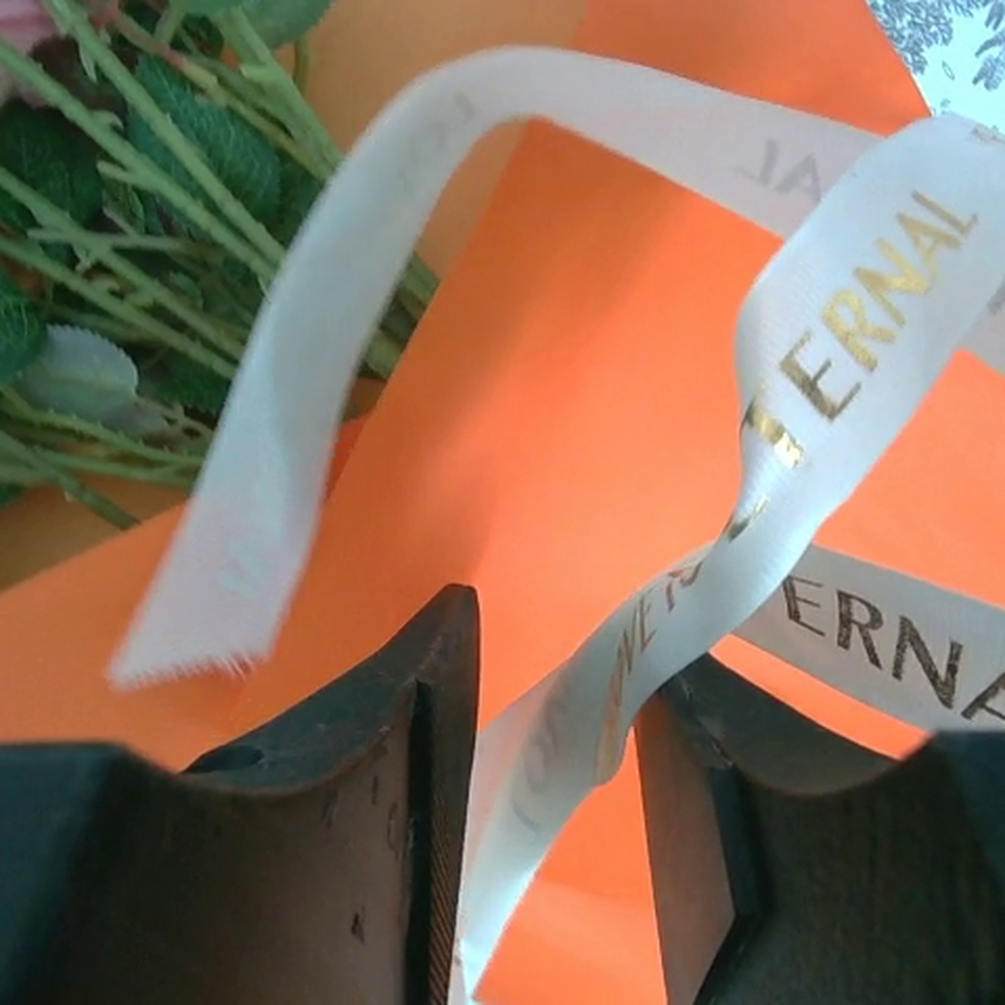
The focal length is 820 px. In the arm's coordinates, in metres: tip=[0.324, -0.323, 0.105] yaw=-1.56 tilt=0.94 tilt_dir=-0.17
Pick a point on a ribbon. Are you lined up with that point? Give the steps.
Ribbon: pixel (869, 273)
Where the gripper would land, going straight down: (551, 607)
Offset right in the picture ≈ 0.024 m
Offset up in the picture ≈ 0.044 m
Picture right, in the arm's axes = (cos(yaw), sin(yaw)) = (cos(-1.56), sin(-1.56)) = (0.011, -1.000)
Picture up, in the arm's axes = (-sin(yaw), cos(yaw)) = (1.000, 0.011)
Move = offset right × picture right + offset up × picture up = 0.024 × (0.011, -1.000) + 0.044 × (1.000, 0.011) = (0.044, -0.024) m
New position = tip + move = (0.324, -0.323) + (0.044, -0.024) = (0.368, -0.347) m
Distance to move = √(0.044² + (-0.024)²) = 0.050 m
Lined up (within 0.02 m)? 0.050 ≥ 0.02, so no
